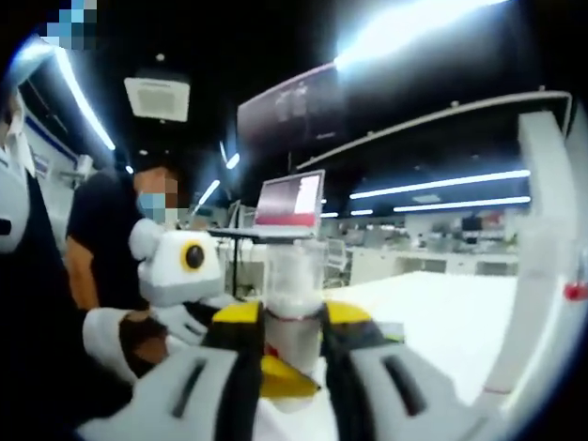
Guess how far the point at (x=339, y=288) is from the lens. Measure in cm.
63.2
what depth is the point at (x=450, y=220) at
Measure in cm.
360.9
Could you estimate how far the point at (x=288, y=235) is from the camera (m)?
0.593
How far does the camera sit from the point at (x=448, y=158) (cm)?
291.0
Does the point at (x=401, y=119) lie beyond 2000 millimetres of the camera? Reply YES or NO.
YES
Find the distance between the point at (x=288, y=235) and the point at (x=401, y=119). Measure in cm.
293.9
